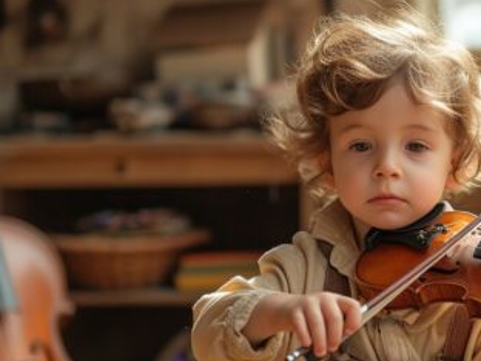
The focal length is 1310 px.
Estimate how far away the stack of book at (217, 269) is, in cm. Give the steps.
Endpoints: (175, 272), (256, 272)
Physical size ≈ 19.8 cm
Size in the image = 256 - 175 = 81 px
Distance from the camera = focal length × physical size / size in the image = 1310 × 19.8 / 81 = 320.2 cm
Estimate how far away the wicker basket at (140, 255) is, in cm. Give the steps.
Endpoints: (52, 242), (210, 235)
Physical size ≈ 38.9 cm
Size in the image = √((210 - 52)² + (242 - 235)²) = 158 px
Distance from the camera = focal length × physical size / size in the image = 1310 × 38.9 / 158 = 322.5 cm
